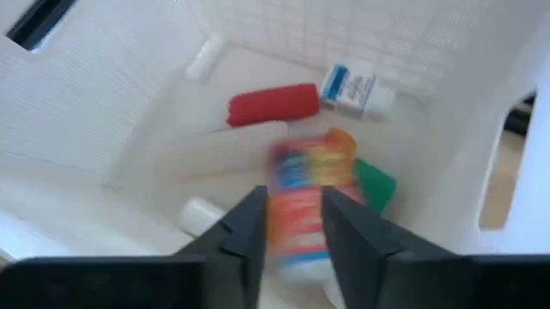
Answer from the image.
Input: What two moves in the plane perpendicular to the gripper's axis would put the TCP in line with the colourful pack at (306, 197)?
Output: right: 1.8 cm, then down: 6.5 cm
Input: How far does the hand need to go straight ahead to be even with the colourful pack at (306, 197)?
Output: 12.1 cm
